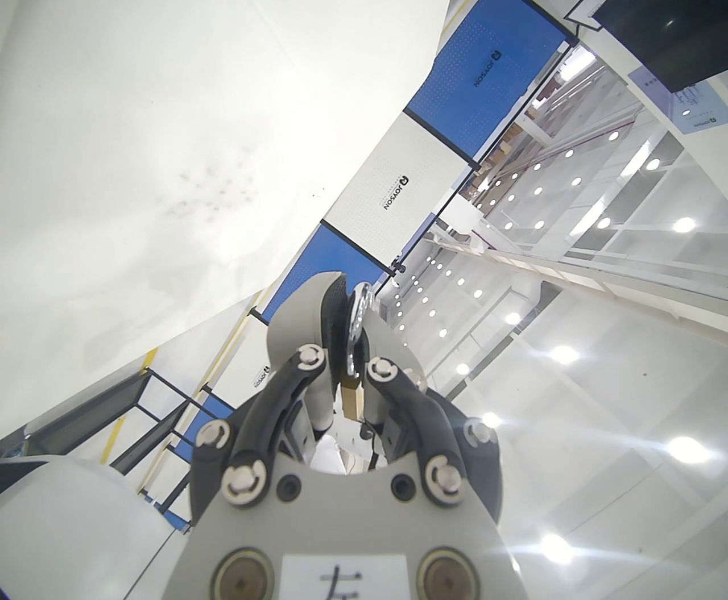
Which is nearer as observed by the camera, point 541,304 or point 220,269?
point 220,269

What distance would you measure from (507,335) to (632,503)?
16.658 ft

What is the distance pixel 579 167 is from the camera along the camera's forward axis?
8.648 meters

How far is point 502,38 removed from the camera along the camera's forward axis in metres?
2.399

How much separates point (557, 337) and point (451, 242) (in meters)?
4.961

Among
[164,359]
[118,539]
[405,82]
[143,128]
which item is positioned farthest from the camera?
[164,359]

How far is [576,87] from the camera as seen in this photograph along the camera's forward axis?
9.102 m

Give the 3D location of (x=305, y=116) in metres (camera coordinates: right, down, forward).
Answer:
(-0.047, -0.181, 0.262)

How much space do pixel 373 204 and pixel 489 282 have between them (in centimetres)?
843.0

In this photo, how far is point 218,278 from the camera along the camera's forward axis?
1.220 feet

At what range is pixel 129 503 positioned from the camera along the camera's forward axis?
1.218ft

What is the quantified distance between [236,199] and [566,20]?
3.222 m

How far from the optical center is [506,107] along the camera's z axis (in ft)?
8.430

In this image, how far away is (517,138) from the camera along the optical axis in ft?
34.003

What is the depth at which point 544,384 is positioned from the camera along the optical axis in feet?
24.571

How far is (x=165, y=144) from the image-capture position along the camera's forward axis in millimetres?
151

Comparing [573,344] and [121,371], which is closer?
[121,371]

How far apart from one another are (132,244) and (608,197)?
36.194 feet

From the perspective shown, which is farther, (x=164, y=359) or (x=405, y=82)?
(x=164, y=359)

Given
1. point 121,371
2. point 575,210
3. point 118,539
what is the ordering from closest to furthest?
point 118,539
point 121,371
point 575,210

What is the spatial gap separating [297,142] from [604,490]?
8696mm

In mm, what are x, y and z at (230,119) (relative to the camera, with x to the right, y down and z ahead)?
(-84, -124, 180)

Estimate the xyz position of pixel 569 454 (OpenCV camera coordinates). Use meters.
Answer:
(5.275, 3.762, 6.319)
